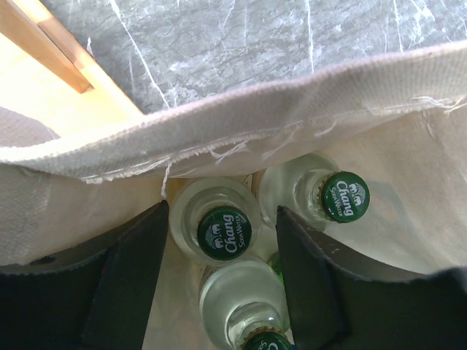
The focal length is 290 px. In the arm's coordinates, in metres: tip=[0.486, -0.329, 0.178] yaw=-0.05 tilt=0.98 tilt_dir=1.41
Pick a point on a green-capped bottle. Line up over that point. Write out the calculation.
Green-capped bottle: at (224, 233)
Spot straight below the gripper: (221, 210)
Error right in the picture ≈ 0.001 m
Error up in the picture ≈ -0.011 m
Picture right, in the arm's axes = (cos(yaw), sin(yaw)) = (cos(-0.05), sin(-0.05)) = (0.999, -0.050)
Picture up, in the arm's axes = (-sin(yaw), cos(yaw)) = (0.050, 0.999)
Move = error right × picture right + error up × picture up = 0.001 × (0.999, -0.050) + (-0.011) × (0.050, 0.999) = (0.000, -0.011) m
Target = tip + move = (0.486, -0.329) + (0.000, -0.011) = (0.486, -0.340) m
Distance to move = √(0.000² + (-0.011)²) = 0.011 m
Lined up before the move (within 0.02 m)? 0.011 < 0.02, so yes
